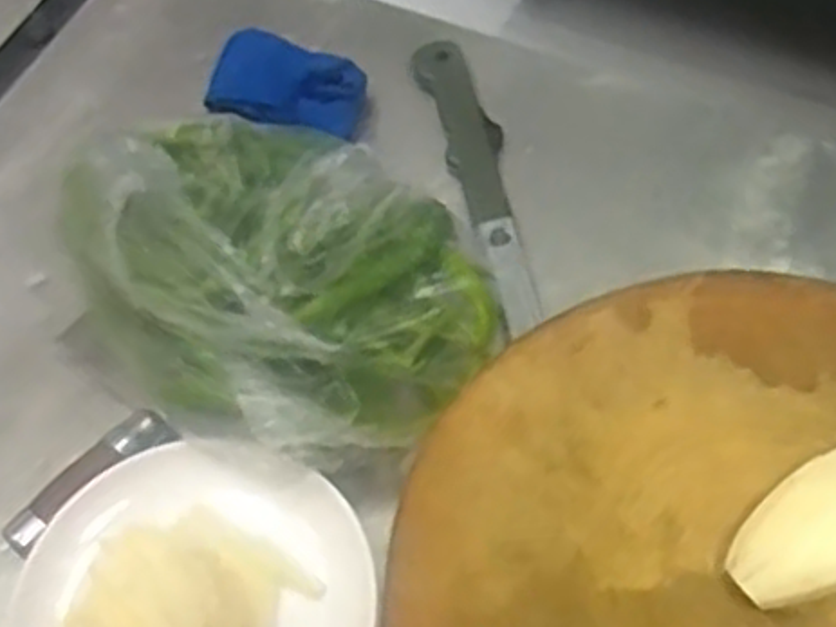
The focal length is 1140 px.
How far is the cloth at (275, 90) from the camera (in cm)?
83.6
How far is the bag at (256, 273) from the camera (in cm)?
69.7
